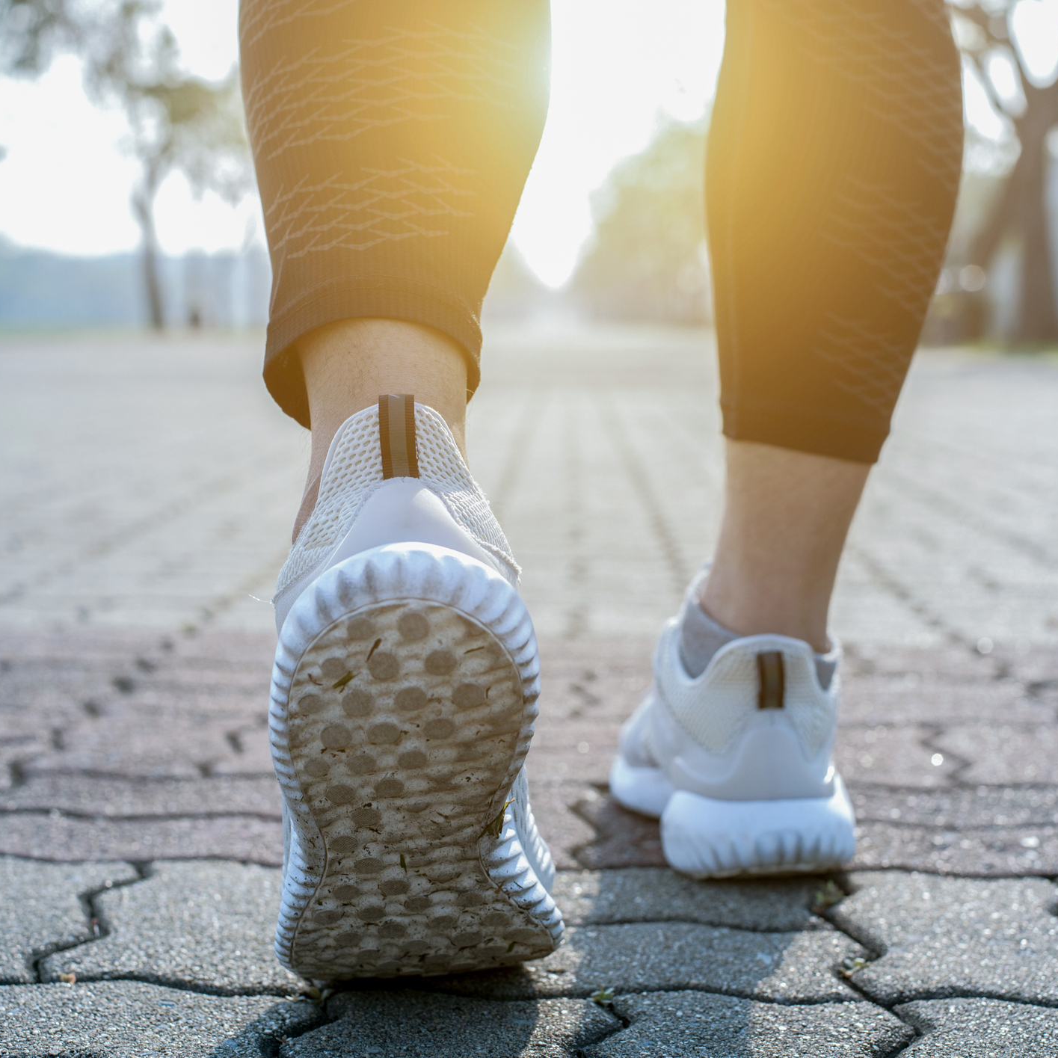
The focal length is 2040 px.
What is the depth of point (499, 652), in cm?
69.0
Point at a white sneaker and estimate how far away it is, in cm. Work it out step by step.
Pixel: (407, 719)
Endpoints: (393, 396), (417, 971)
Size in the image = sqrt((417 - 393)^2 + (971 - 396)^2) = 576 px
True size ≈ 20.0 cm
Depth = focal length * true size / size in the image = 2040 * 20.0 / 576 = 70.8 cm
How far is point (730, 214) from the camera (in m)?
0.897
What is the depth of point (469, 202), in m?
0.785
